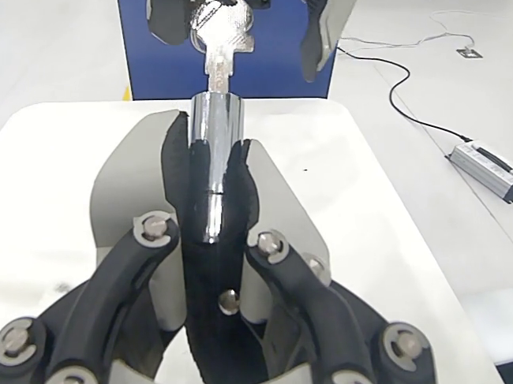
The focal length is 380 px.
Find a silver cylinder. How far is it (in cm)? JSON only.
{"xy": [219, 122], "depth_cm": 12.7}
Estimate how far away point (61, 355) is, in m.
0.063
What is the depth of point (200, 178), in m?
0.117
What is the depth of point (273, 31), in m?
0.683
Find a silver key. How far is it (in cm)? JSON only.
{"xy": [222, 24], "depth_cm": 14.5}
